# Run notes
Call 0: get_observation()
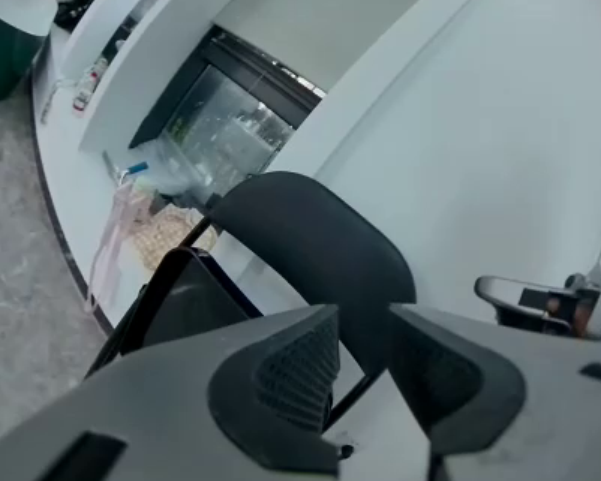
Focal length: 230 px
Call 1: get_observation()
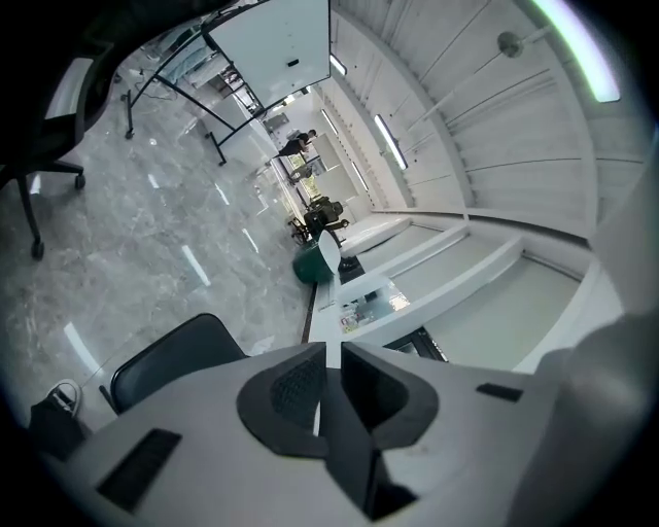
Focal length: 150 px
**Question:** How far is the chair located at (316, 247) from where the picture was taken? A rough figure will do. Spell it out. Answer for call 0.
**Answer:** forty-two centimetres

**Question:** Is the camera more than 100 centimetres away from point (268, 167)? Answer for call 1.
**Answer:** yep

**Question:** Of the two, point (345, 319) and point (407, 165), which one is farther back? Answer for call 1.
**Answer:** point (407, 165)

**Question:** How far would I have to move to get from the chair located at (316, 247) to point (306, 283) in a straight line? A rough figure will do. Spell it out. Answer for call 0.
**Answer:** seven centimetres

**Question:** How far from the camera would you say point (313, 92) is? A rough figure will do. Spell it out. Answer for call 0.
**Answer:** sixty-six centimetres

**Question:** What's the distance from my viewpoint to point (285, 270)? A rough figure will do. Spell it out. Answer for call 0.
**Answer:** forty-four centimetres

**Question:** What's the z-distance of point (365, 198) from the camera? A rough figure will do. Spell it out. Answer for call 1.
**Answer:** four hundred sixty-two centimetres

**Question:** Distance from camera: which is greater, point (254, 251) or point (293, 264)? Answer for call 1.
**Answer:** point (293, 264)

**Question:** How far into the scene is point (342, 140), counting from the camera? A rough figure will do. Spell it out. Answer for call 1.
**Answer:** four hundred seven centimetres

